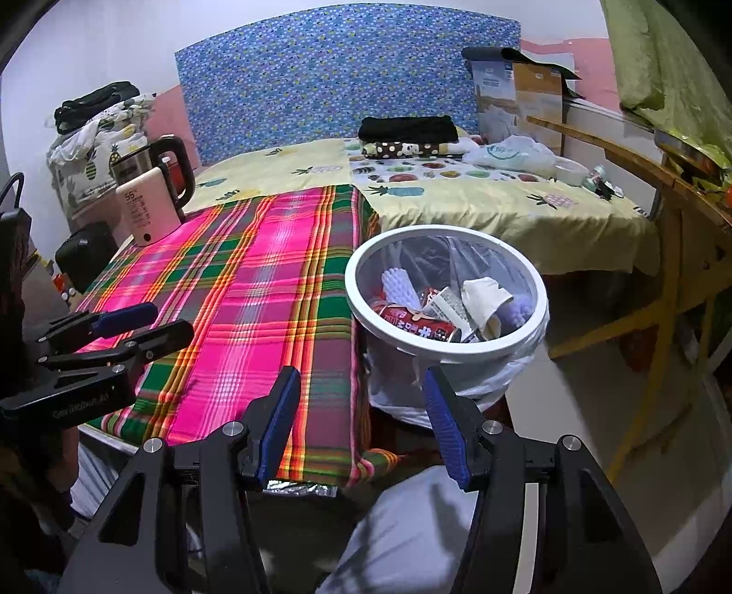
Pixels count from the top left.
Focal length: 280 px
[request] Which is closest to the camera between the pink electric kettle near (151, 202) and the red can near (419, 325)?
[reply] The red can
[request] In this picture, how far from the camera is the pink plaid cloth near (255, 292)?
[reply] About 32.4 centimetres
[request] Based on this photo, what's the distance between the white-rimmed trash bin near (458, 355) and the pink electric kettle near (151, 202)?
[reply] About 63.3 centimetres
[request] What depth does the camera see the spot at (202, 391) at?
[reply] About 21.8 centimetres
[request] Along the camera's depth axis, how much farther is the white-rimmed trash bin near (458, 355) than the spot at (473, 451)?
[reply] About 15.9 centimetres
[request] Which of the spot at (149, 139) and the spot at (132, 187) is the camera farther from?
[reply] The spot at (149, 139)
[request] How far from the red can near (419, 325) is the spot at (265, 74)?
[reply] About 155.6 centimetres
